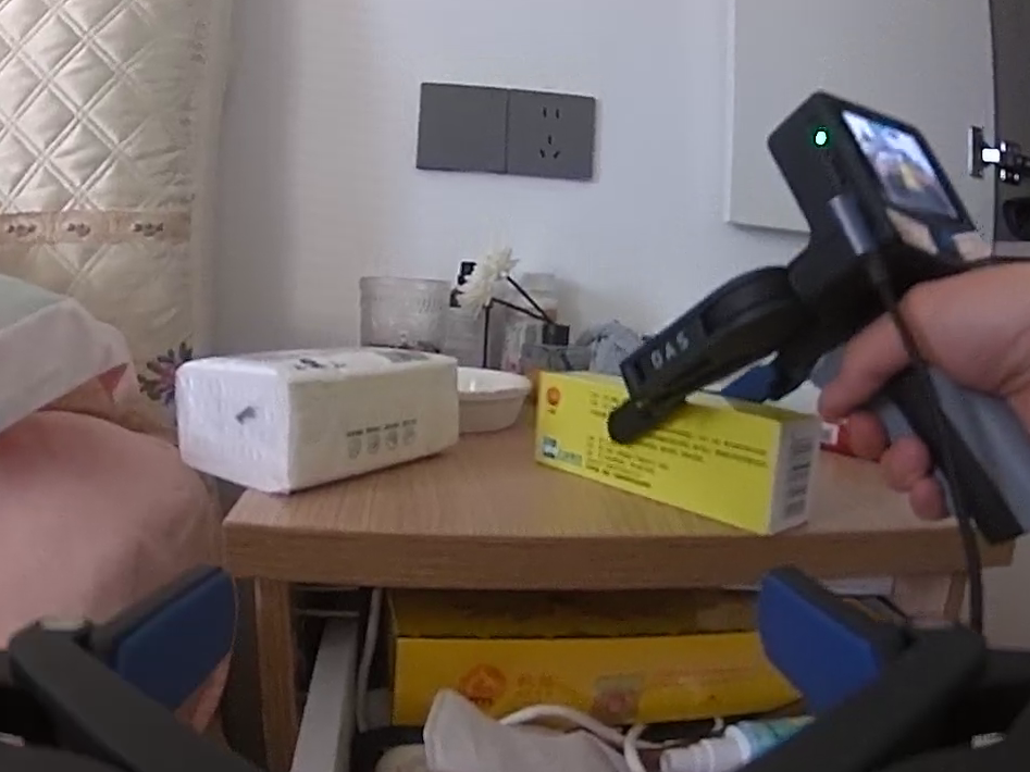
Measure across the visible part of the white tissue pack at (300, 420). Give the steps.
Physical size ≈ 15.7 cm
Edges: (177, 428), (458, 411)
Size in pixels = √((458 - 177)² + (428 - 411)²) = 282 px
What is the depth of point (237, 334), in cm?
74.7
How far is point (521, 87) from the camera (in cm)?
75.1
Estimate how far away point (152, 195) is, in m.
0.595
